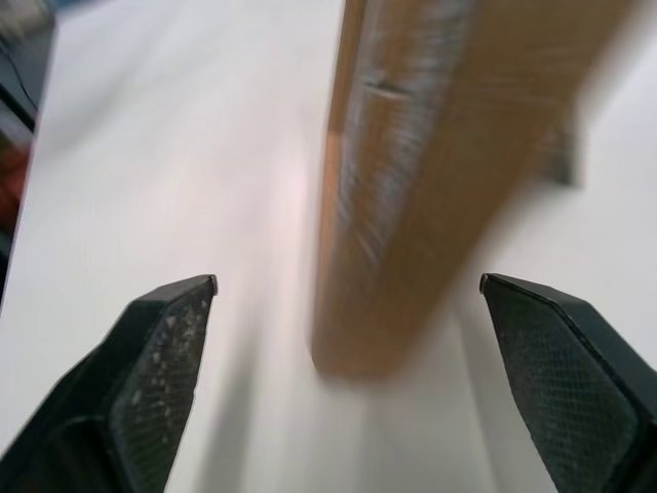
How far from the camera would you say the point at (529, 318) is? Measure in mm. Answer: 80mm
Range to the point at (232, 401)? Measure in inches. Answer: 5.1in
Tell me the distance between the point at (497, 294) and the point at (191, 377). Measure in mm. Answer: 68mm
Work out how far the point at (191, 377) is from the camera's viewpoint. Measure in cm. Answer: 8.3cm
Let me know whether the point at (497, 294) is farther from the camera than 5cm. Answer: yes
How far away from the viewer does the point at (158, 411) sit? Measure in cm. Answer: 6.6cm
